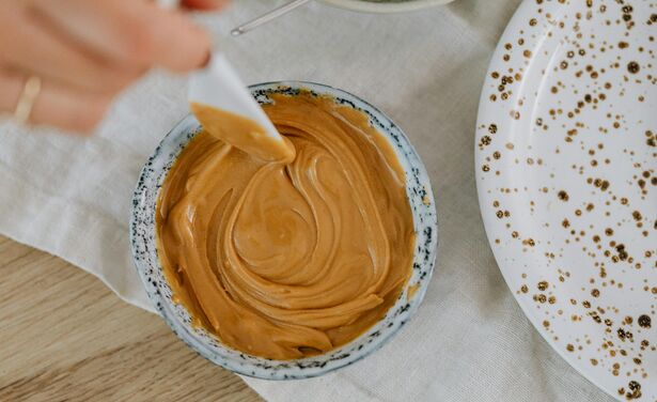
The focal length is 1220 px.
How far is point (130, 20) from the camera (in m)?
0.387
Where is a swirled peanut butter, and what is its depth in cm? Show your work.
Location: (288, 233)
Endpoints: (175, 299), (400, 167)
Span in the image = √((400 - 175)² + (299 - 167)²) = 261 px
Physical span ≈ 11.2 cm
Distance from the camera = focal length × physical span / span in the image = 1220 × 11.2 / 261 = 52.4 cm
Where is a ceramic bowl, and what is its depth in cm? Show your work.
Location: (254, 361)
Endpoints: (135, 259), (436, 235)
Span in the image = √((436 - 135)² + (259 - 235)²) = 302 px
Physical span ≈ 12.7 cm
Distance from the camera = focal length × physical span / span in the image = 1220 × 12.7 / 302 = 51.3 cm
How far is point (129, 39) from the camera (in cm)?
38.8
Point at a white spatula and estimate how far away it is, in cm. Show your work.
Location: (234, 111)
Endpoints: (196, 72), (280, 159)
Span in the image = √((280 - 196)² + (159 - 72)²) = 121 px
Physical span ≈ 4.7 cm
Distance from the camera = focal length × physical span / span in the image = 1220 × 4.7 / 121 = 47.4 cm
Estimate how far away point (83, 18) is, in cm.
38.7
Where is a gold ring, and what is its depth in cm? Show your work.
Location: (27, 99)
Endpoints: (18, 123), (35, 76)
Span in the image = √((35 - 18)² + (123 - 76)²) = 50 px
Physical span ≈ 1.7 cm
Distance from the camera = focal length × physical span / span in the image = 1220 × 1.7 / 50 = 41.5 cm
